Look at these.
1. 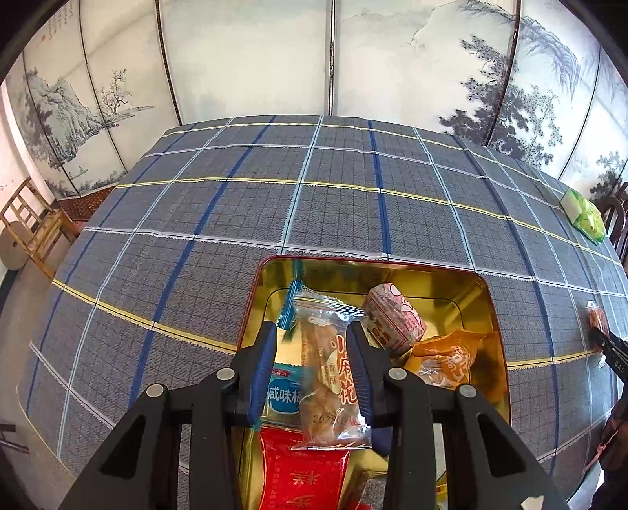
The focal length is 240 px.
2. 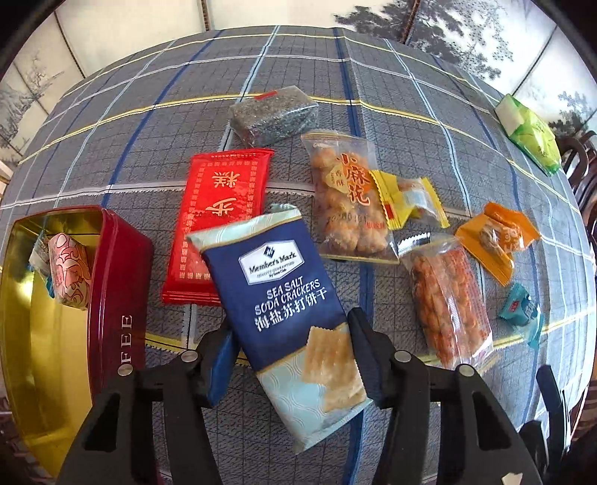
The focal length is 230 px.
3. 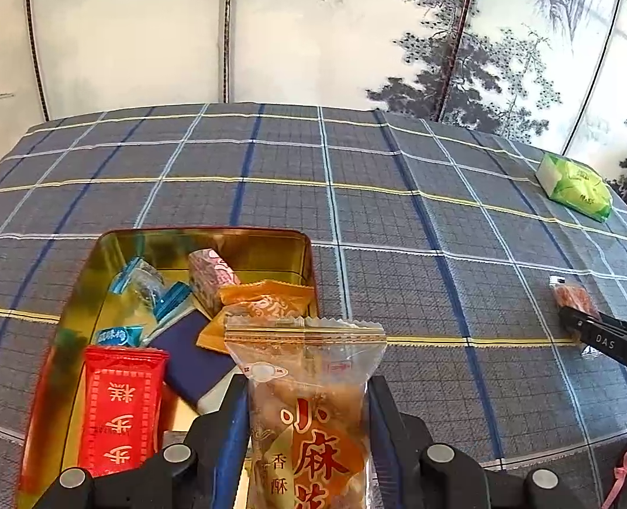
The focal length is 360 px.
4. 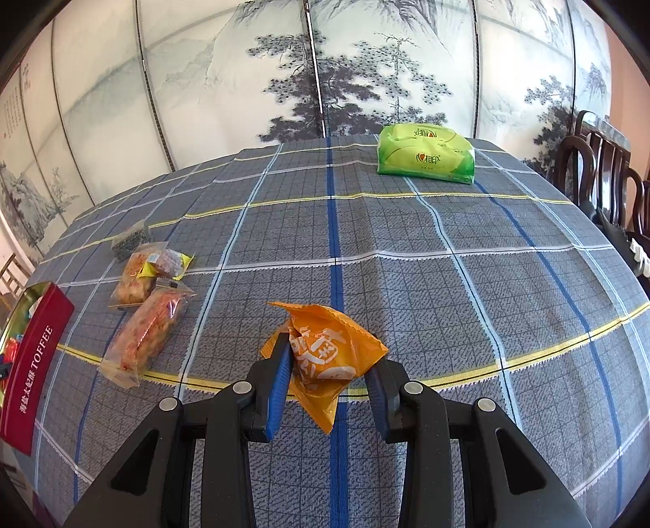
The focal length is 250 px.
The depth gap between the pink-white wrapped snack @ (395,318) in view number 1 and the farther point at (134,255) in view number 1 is 75 mm.
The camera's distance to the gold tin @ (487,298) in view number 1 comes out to 148 mm.
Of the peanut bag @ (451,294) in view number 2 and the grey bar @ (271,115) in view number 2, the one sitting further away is the grey bar.
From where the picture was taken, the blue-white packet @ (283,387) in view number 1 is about 135 mm away.
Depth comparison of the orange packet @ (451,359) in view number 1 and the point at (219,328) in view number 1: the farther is the point at (219,328) in view number 1.
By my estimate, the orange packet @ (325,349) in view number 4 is 103 mm from the camera.
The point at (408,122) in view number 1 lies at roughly 561 mm from the camera.
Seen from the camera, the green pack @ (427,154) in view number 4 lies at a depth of 275 mm.
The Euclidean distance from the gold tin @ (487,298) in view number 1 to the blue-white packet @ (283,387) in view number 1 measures 159 mm.
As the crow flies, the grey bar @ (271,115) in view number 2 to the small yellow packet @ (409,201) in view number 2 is 108 mm.
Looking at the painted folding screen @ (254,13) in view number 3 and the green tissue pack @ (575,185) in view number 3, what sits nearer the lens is the green tissue pack.
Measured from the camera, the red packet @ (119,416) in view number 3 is 180 mm away.
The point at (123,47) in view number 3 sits 632 mm from the camera.
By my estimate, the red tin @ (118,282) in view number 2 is 93 mm from the camera.
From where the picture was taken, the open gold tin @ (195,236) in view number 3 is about 279 mm away.
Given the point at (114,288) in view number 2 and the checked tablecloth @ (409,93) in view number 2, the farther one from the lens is the checked tablecloth @ (409,93) in view number 2.
